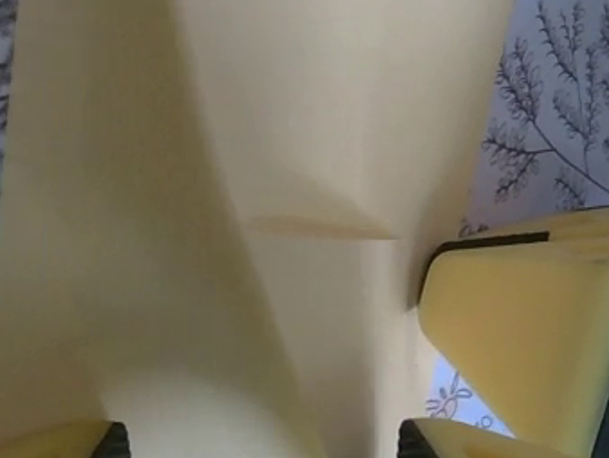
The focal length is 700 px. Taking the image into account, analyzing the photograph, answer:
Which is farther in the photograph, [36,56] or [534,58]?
[534,58]

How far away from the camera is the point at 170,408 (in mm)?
101

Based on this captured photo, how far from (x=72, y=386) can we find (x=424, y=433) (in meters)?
0.044

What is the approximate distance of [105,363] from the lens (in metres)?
0.092

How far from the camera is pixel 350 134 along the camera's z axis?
0.117 m

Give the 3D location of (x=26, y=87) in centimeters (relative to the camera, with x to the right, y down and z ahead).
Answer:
(-3.2, -1.6, 7.7)

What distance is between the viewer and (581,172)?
179 millimetres

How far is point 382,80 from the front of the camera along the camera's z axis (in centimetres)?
12.0

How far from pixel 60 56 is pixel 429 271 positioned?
80mm

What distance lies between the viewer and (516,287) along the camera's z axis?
11.6 cm

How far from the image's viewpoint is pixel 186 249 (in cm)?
9.8

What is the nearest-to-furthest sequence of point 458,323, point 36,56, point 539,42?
1. point 36,56
2. point 458,323
3. point 539,42

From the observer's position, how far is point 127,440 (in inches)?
3.55

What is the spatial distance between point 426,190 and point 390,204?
11 mm

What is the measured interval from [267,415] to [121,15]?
0.220ft

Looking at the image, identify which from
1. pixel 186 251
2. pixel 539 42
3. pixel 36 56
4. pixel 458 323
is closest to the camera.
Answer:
pixel 36 56

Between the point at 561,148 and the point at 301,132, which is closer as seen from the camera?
the point at 301,132

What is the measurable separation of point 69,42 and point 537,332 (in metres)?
0.080

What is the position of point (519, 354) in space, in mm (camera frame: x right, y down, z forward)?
(34, 20, 114)

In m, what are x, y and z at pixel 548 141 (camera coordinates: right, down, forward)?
(0.056, -0.020, 0.165)

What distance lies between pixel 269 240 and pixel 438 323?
0.040 meters

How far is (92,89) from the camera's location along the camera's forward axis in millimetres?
83

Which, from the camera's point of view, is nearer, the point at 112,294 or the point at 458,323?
the point at 112,294
